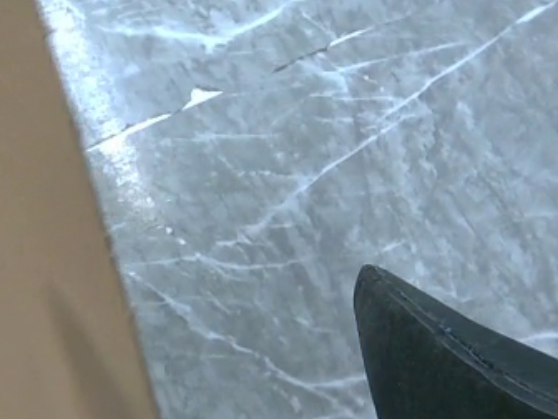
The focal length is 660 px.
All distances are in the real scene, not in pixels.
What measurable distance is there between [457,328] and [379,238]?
1.073ft

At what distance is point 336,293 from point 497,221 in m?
0.119

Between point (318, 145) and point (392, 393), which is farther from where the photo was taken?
point (318, 145)

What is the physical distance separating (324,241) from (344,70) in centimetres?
11.7

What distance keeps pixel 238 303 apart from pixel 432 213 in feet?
0.461

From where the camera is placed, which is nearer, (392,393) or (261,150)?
(392,393)

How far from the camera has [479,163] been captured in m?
0.454

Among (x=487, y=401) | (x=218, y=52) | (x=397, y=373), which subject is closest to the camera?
(x=487, y=401)

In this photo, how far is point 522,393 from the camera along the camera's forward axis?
0.271 ft

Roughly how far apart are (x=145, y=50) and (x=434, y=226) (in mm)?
222

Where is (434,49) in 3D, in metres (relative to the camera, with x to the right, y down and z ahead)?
(0.105, -0.110, 0.462)

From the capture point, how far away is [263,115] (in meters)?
0.432

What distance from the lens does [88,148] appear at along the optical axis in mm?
408

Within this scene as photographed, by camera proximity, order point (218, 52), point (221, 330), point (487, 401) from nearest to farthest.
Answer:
point (487, 401) → point (221, 330) → point (218, 52)

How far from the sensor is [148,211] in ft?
1.339

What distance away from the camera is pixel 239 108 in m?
0.430

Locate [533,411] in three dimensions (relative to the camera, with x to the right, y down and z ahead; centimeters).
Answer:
(2.8, 2.2, 7.6)

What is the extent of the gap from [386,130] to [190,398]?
214mm

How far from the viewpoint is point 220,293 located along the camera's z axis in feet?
1.340

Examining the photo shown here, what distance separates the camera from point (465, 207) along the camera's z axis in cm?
44.8

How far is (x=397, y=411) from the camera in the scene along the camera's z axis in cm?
12.3

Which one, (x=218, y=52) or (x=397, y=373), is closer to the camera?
(x=397, y=373)

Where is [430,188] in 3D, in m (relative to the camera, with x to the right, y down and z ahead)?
(0.098, -0.014, 0.445)
